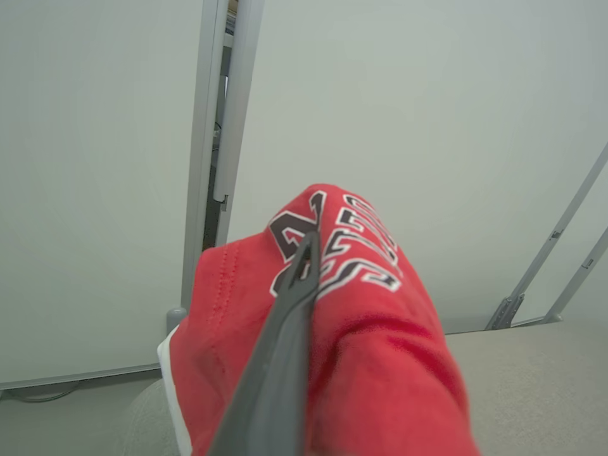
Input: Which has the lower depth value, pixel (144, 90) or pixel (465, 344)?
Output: pixel (144, 90)
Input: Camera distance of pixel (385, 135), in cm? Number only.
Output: 59
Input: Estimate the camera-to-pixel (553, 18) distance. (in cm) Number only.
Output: 54
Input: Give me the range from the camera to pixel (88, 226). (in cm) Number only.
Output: 51
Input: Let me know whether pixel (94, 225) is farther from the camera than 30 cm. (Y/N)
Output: Y
